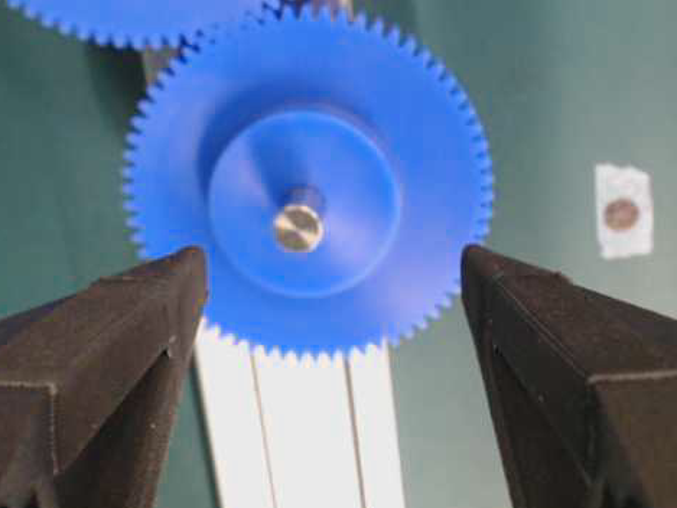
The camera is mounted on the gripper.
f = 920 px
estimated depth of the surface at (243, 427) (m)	0.315
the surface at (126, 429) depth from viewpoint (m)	0.136
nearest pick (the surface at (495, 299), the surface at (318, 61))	surface at (495, 299)
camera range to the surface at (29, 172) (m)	0.312
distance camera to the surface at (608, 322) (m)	0.114
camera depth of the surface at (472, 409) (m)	0.335
